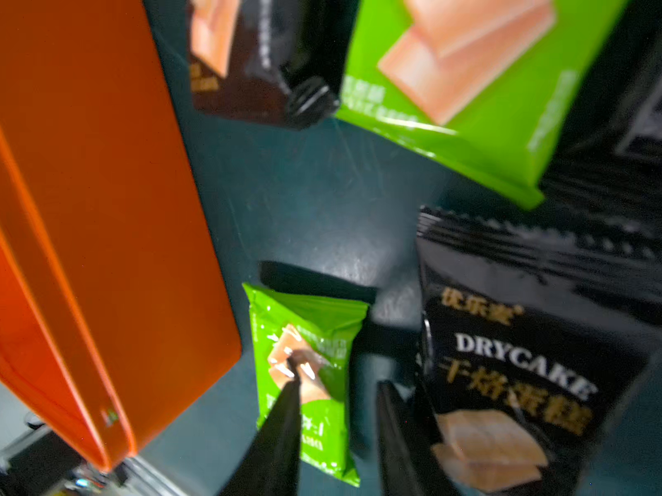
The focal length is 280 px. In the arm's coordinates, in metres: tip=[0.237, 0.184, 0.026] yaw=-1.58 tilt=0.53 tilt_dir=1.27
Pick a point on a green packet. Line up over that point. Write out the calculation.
Green packet: pixel (314, 327)
Where the gripper would land: (333, 395)
Gap right in the image ≈ -0.007 m
Gap up in the image ≈ 0.024 m
Image right, in the arm's axes = (cos(yaw), sin(yaw)) = (cos(-1.58), sin(-1.58)) = (-0.009, -1.000)
Image up, in the arm's axes = (-sin(yaw), cos(yaw)) = (1.000, -0.009)
Move = gap right × image right + gap up × image up = -0.007 × (-0.009, -1.000) + 0.024 × (1.000, -0.009) = (0.024, 0.007) m
Goal = tip + move = (0.237, 0.184) + (0.024, 0.007) = (0.261, 0.191) m
Length of the move = √(0.024² + 0.007²) = 0.025 m
Lined up before the move (within 0.02 m)? 0.025 ≥ 0.02, so no
